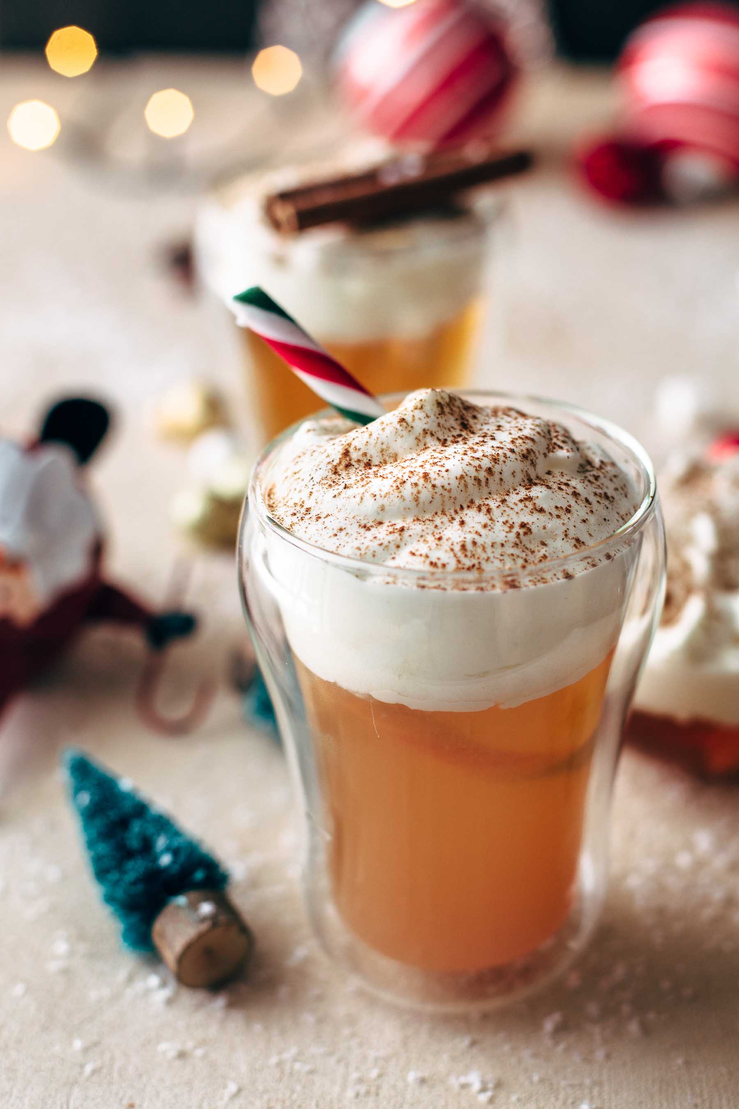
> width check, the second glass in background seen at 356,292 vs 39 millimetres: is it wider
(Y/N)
Y.
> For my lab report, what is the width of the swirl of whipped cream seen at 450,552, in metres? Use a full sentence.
Edge to edge, the swirl of whipped cream seen at 450,552 spans 0.069 metres.
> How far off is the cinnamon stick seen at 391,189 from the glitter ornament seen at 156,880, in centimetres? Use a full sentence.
The straight-line distance between the glitter ornament seen at 156,880 and the cinnamon stick seen at 391,189 is 21.6 centimetres.
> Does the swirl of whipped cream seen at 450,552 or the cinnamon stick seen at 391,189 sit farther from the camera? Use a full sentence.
For the swirl of whipped cream seen at 450,552 versus the cinnamon stick seen at 391,189, the deeper object is the cinnamon stick.
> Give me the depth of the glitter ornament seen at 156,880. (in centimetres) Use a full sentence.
The glitter ornament seen at 156,880 sits 32.7 centimetres from the camera.
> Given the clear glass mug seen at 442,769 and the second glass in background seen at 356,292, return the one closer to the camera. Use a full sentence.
Of the two, the clear glass mug seen at 442,769 and the second glass in background seen at 356,292, the one nearest the camera is the clear glass mug.
